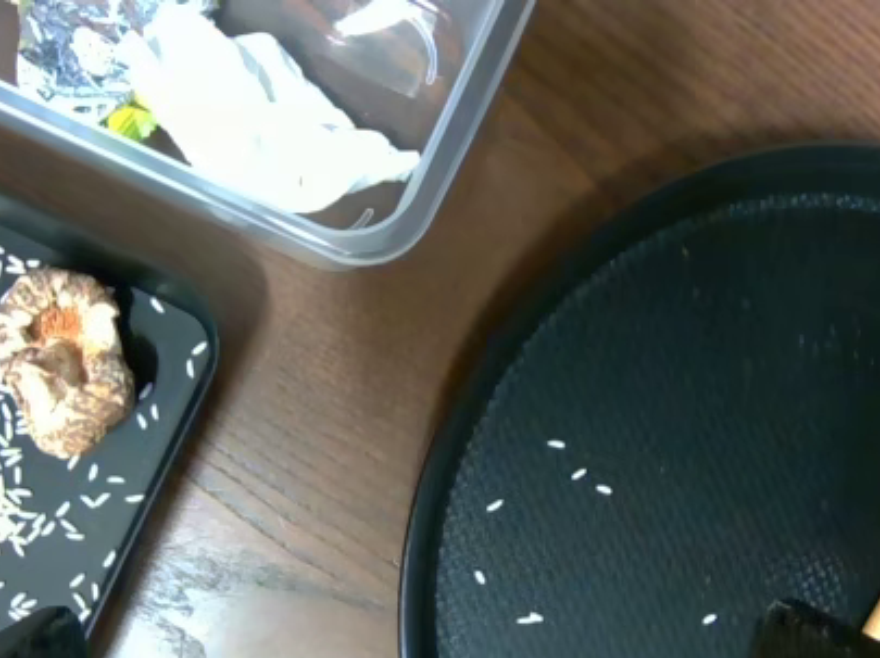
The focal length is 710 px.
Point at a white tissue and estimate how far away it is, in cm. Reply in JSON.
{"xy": [266, 137], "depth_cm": 24.4}
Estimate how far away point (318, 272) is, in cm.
27.2
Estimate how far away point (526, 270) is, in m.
0.283
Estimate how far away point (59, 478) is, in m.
0.256
